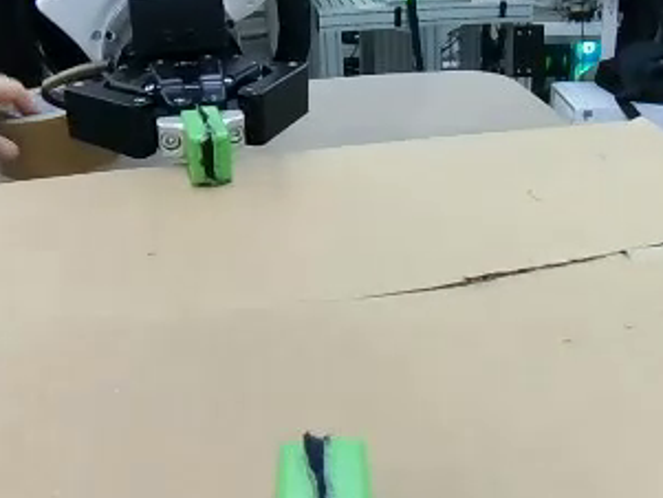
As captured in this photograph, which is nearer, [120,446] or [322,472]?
[322,472]

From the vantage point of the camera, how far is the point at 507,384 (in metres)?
0.197

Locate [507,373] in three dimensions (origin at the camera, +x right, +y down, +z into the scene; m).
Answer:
(0.046, 0.032, 0.202)

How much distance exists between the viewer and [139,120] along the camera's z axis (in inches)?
13.68

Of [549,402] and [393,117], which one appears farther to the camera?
[393,117]

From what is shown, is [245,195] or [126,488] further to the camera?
[245,195]

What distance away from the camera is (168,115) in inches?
13.90

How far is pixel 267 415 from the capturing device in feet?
0.637

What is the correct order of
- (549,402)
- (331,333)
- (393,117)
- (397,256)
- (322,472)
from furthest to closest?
(393,117), (397,256), (331,333), (549,402), (322,472)

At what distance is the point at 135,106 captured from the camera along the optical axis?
1.134 ft

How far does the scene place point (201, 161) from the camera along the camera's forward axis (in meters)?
0.319

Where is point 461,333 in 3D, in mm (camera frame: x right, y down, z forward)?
(37, 24, 223)

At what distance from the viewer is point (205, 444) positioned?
0.176 m

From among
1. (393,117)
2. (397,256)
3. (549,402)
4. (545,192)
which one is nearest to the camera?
(549,402)

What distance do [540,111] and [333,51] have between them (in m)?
1.553

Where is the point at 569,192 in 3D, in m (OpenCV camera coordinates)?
(0.094, -0.022, 0.306)

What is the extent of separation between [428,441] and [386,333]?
0.160 ft

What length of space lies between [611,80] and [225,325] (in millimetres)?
2278

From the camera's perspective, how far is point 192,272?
258 mm

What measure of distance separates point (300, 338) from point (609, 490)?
0.098m

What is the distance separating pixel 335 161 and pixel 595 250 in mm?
130

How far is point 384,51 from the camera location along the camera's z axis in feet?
8.347

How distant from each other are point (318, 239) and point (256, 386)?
0.084m
